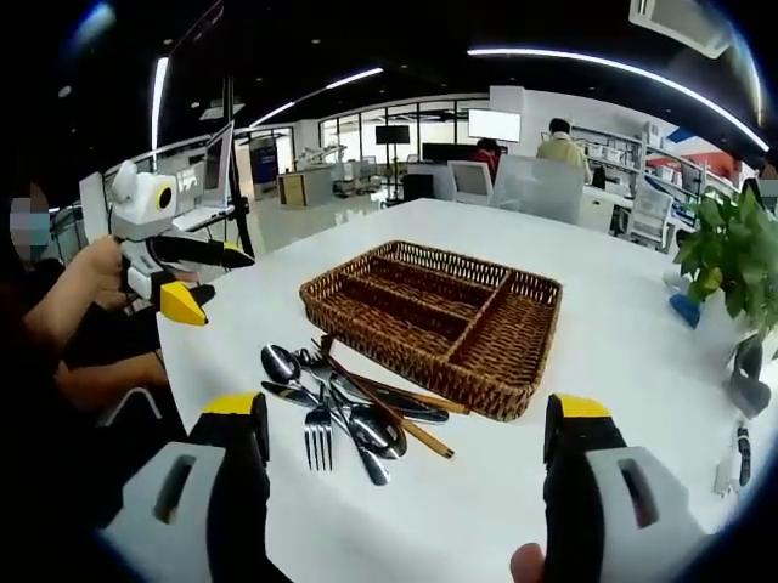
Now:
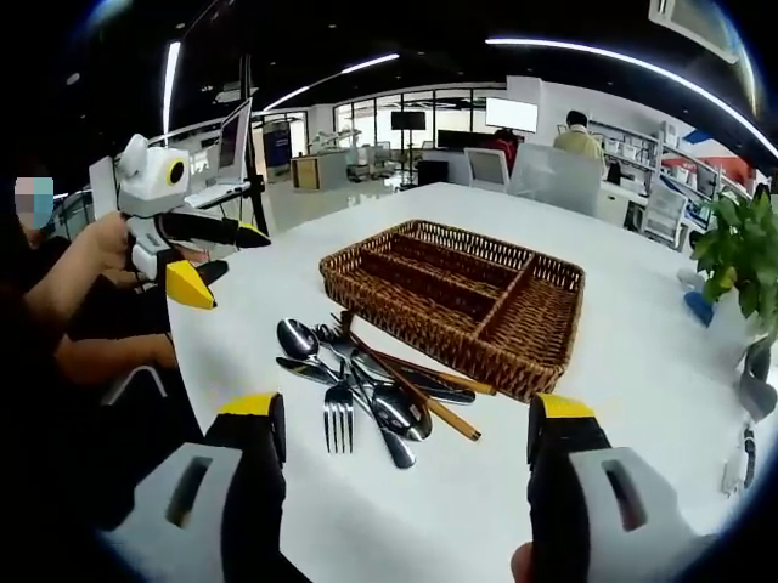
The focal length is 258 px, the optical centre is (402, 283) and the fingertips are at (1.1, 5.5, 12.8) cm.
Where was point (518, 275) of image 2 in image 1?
[493, 294]
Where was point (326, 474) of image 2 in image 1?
[308, 490]
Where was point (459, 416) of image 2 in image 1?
[432, 436]
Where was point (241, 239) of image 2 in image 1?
[227, 260]
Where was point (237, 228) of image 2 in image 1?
[223, 250]
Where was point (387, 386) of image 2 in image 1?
[364, 408]
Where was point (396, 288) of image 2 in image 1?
[374, 311]
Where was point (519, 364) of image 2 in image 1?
[488, 385]
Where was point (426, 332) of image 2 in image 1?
[400, 355]
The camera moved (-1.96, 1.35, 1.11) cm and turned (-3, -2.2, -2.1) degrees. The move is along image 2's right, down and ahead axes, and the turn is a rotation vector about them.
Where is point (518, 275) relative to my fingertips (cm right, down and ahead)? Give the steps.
Same point in image 1: (493, 294)
Lens distortion: too large to triangulate
Depth by eye ≈ 33.1 cm
Right of the camera ≈ 16.1 cm
Down from the camera ≈ -1.1 cm
From the fingertips = (right, down, depth) − fingertips = (16.1, -1.1, 33.1) − (1.1, 5.5, 12.8) = (15.0, -6.6, 20.3) cm
Between the fingers? no
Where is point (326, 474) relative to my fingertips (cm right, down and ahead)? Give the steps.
Same point in image 1: (308, 490)
Lens distortion: too large to triangulate
Depth by eye ≈ 16.2 cm
Right of the camera ≈ -6.2 cm
Down from the camera ≈ 15.8 cm
From the fingertips = (right, down, depth) − fingertips = (-6.2, 15.8, 16.2) − (1.1, 5.5, 12.8) = (-7.3, 10.3, 3.4) cm
Between the fingers? no
